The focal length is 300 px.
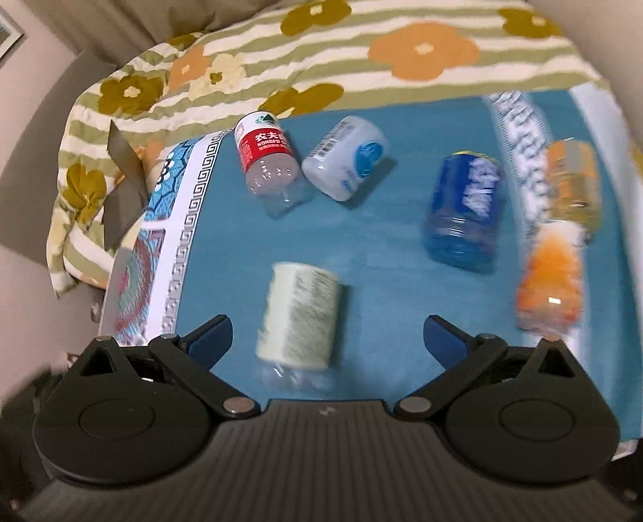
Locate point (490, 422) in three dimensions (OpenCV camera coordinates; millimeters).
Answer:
(33, 35, 46)

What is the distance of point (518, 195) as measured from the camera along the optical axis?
26.0 centimetres

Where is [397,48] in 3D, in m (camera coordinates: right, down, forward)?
(0.187, -0.520, 0.646)

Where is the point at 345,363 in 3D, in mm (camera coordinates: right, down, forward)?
(19, 108, 262)

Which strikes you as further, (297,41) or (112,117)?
(112,117)

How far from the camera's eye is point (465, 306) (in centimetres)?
24.6

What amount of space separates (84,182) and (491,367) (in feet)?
4.090

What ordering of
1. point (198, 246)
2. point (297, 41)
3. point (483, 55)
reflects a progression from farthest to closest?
point (297, 41)
point (483, 55)
point (198, 246)

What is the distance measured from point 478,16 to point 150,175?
1.119 meters

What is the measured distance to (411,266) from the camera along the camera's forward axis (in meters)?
0.275

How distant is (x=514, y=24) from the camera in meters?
0.554

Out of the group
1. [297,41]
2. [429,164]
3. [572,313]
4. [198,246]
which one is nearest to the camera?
[572,313]

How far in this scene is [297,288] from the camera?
0.237 metres

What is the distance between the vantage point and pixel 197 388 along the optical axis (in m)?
0.061

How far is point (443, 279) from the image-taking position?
26.1 cm

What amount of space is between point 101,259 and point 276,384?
84.7cm

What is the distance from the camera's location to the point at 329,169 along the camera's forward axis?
0.276 m

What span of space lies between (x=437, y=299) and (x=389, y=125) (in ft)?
0.708

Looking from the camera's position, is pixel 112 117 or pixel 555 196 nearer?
pixel 555 196

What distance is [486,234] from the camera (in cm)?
21.0

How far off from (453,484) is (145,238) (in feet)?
1.606

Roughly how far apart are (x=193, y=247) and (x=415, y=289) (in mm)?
281

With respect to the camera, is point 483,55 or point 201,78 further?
point 201,78
